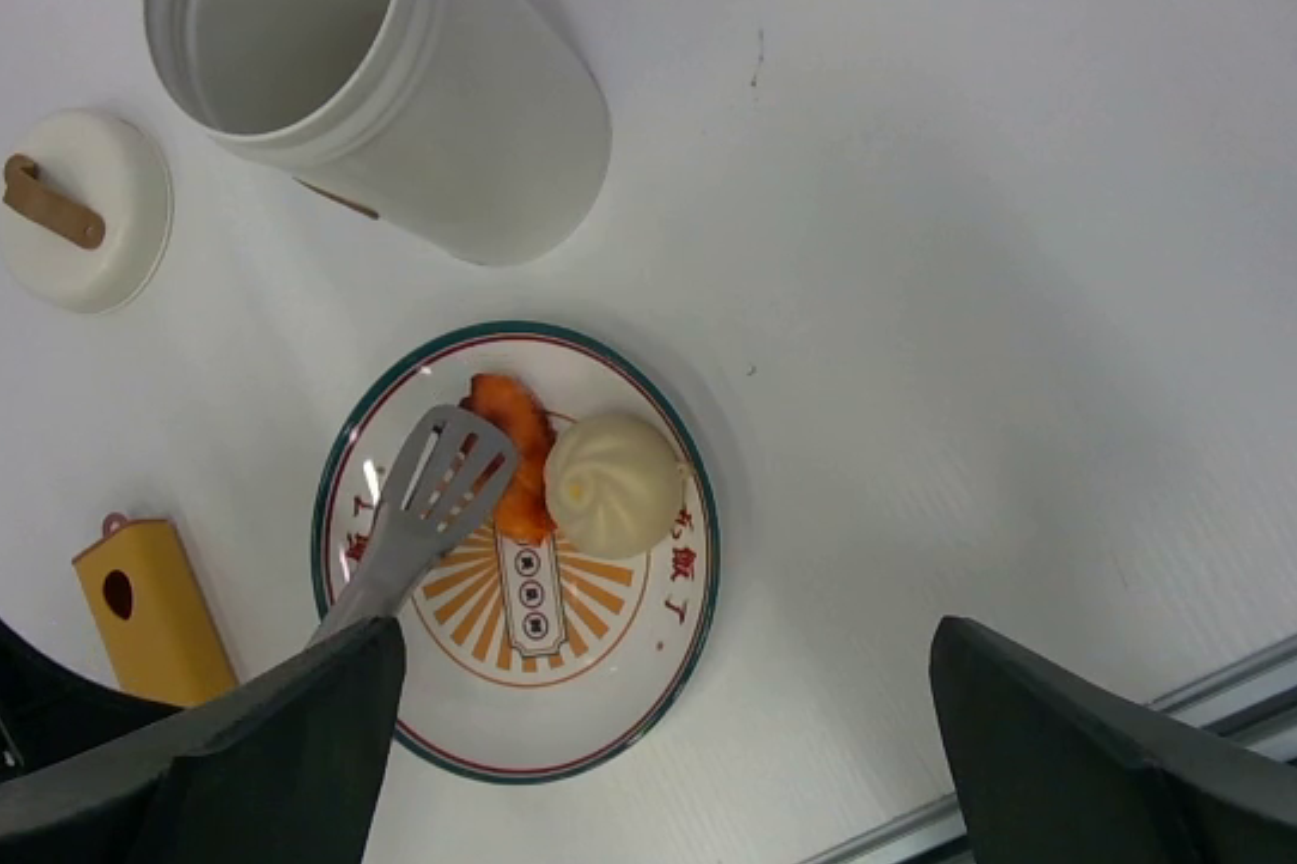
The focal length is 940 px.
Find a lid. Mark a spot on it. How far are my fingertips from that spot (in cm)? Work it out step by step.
Where the fingertips would meet: at (663, 642), depth ≈ 14.9 cm
Lid: at (82, 221), depth ≈ 48.2 cm
Forward = object depth − fingertip depth = 48.2 − 14.9 = 33.3 cm
Right of the fingertips ≈ -30.6 cm
Down from the fingertips ≈ -17.5 cm
Total distance = √(forward² + right² + down²) = √(33.3² + (-30.6)² + (-17.5)²) = 48.5 cm
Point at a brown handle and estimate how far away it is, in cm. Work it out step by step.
Pixel: (39, 204)
Edges: (4, 172), (104, 239)
Size in pixels = √((104 − 4)² + (239 − 172)²) = 120 px
Real size ≈ 6.4 cm
Distance from the camera = focal length × real size ÷ size in pixels = 940 × 6.4 ÷ 120 = 50.1 cm
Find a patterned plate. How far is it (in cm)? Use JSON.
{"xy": [551, 652], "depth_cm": 41.7}
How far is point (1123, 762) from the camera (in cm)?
8.7
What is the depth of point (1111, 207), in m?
0.348
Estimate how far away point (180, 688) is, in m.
0.461
